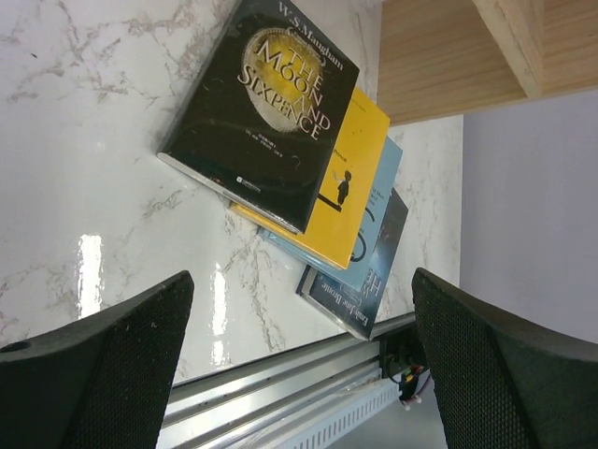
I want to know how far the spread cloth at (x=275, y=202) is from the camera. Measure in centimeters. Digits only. Not found.
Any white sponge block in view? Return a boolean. False
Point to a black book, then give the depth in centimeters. (x=266, y=103), 34.5 centimetres
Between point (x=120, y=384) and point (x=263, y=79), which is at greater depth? point (x=263, y=79)
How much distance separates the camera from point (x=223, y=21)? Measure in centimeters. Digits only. 34.2
